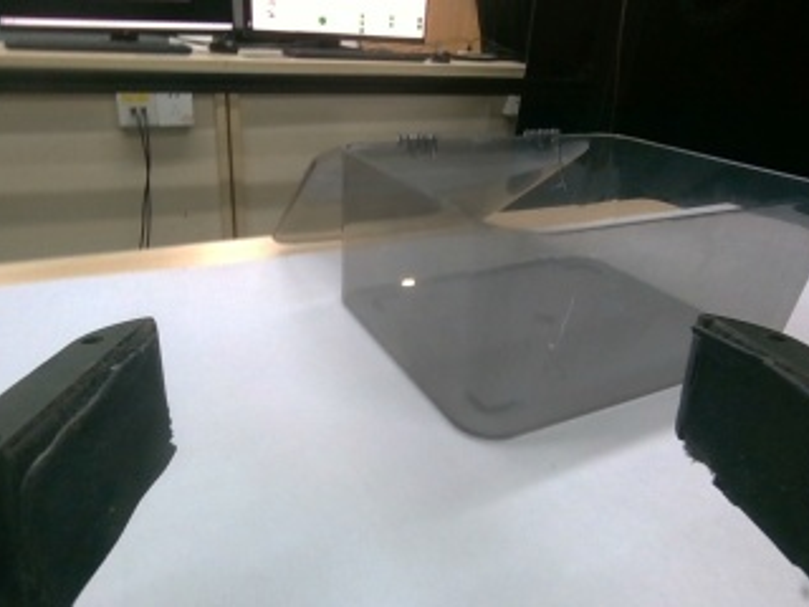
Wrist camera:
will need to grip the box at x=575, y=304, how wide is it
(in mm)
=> 257 millimetres wide.
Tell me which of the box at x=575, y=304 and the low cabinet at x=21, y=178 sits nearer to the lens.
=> Looks like the box.
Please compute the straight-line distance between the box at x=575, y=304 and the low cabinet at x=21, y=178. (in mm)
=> It's about 1377 millimetres.
